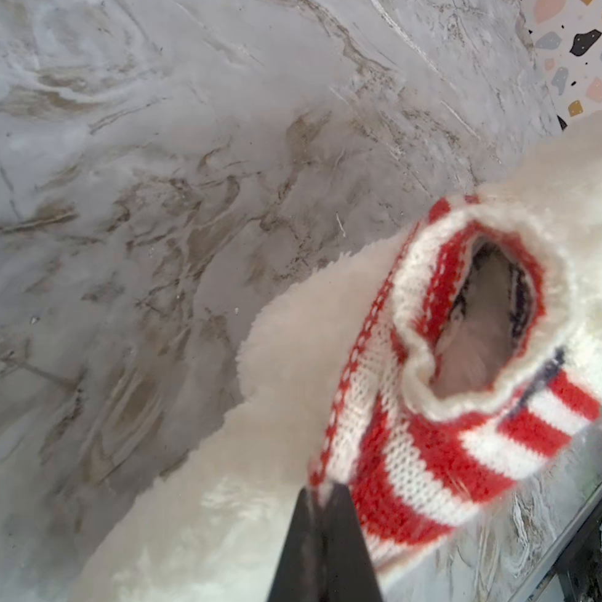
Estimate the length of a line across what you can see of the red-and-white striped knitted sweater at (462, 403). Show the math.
Physical size ≈ 6.8 cm
Edge pixels: (378, 292), (520, 479)
Size in pixels = √((520 - 378)² + (479 - 292)²) = 235 px
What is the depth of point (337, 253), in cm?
31.5
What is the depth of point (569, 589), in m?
0.377
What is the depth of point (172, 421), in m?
0.222
